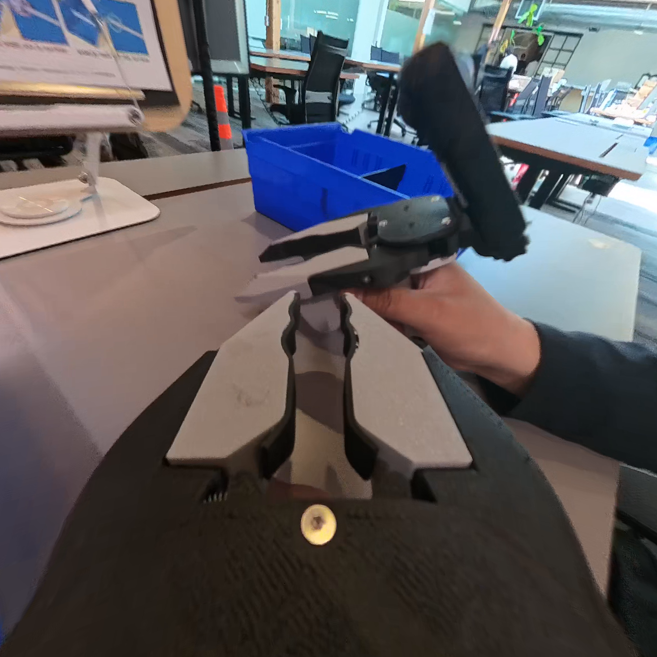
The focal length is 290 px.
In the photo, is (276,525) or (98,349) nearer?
(276,525)

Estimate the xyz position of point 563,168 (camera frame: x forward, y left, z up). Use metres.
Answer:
(1.335, -1.066, 0.731)

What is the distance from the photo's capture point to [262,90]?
4805mm

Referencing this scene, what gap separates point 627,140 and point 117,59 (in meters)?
2.963

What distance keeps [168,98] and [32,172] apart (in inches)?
11.73

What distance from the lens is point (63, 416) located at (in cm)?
18.6

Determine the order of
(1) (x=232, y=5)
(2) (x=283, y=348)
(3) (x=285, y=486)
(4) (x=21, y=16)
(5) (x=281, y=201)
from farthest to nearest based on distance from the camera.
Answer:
(1) (x=232, y=5)
(5) (x=281, y=201)
(4) (x=21, y=16)
(3) (x=285, y=486)
(2) (x=283, y=348)

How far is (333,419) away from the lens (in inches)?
8.47

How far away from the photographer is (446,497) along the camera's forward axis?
0.059m

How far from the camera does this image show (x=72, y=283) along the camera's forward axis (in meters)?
0.270

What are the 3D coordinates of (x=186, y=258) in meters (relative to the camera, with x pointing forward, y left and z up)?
(0.326, 0.163, 0.081)

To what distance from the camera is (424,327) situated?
19.8 centimetres

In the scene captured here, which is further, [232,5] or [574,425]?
[232,5]

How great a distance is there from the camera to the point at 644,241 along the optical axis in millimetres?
2748

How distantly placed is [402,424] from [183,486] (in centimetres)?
5.0

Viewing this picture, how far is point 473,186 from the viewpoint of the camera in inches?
6.21

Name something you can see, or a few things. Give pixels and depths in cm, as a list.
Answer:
- blue divided bin [312,177]: 32.8 cm
- instruction sheet [61,31]: 22.6 cm
- grey table [124,312]: 25.4 cm

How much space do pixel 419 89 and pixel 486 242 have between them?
3.69 inches
